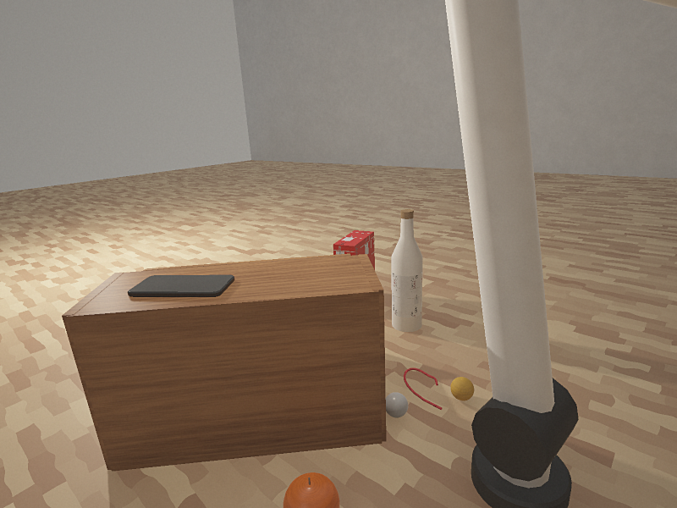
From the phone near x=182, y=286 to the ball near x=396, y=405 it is 411 millimeters.
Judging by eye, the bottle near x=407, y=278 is 964 millimeters from the camera.
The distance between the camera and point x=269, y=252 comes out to 1685 millimeters.
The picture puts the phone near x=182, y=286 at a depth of 617 millimeters.
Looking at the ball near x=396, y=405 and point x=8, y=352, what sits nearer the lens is the ball near x=396, y=405.
